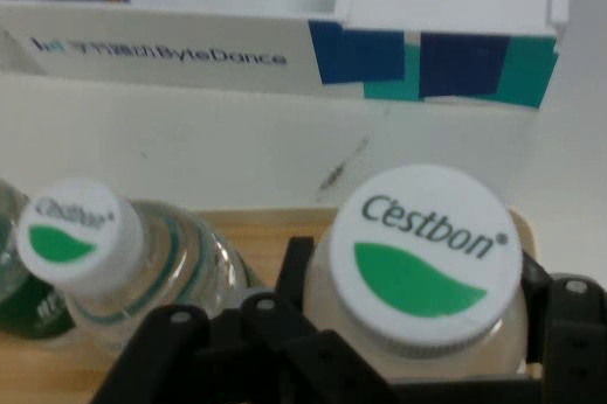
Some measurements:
- range to the bottle at (414, 269): 0.14 meters.
- line length the white Cestbon cap at (82, 239) to the bottle at (414, 269): 0.10 meters.
- the box at (378, 2) distance from lens: 0.35 meters.
- the white Cestbon cap at (82, 239)_width: 0.04 meters.
